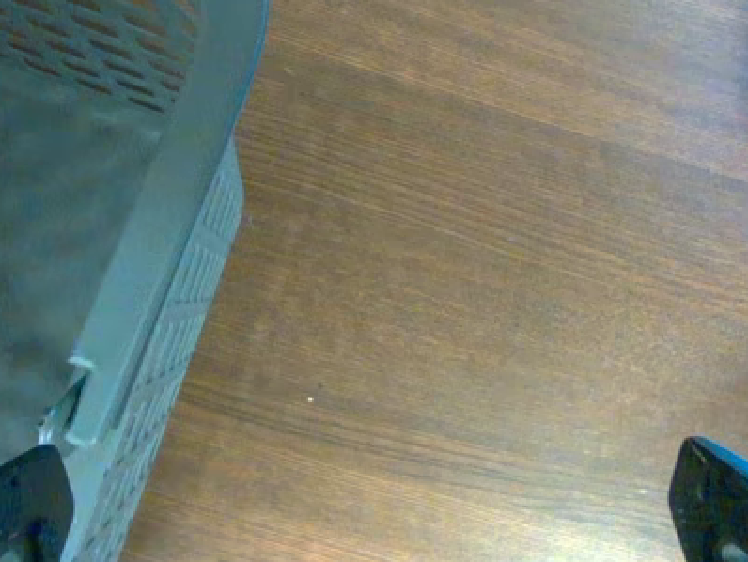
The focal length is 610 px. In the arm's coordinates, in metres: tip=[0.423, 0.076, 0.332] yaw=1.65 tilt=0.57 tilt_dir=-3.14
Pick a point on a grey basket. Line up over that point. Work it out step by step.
Grey basket: at (17, 55)
Where the gripper would land: (352, 362)
Gap right in the picture ≈ -0.220 m
Gap up in the picture ≈ 0.199 m
Picture right, in the arm's axes = (cos(yaw), sin(yaw)) = (cos(1.65), sin(1.65)) = (-0.079, 0.997)
Picture up, in the arm's axes = (-sin(yaw), cos(yaw)) = (-0.997, -0.079)
Move = gap right × picture right + gap up × picture up = -0.220 × (-0.079, 0.997) + 0.199 × (-0.997, -0.079) = (-0.181, -0.235) m
Target = tip + move = (0.423, 0.076) + (-0.181, -0.235) = (0.242, -0.159) m
Distance to move = √((-0.181)² + (-0.235)²) = 0.297 m
Lined up before the move (within 0.02 m)? 0.297 ≥ 0.02, so no
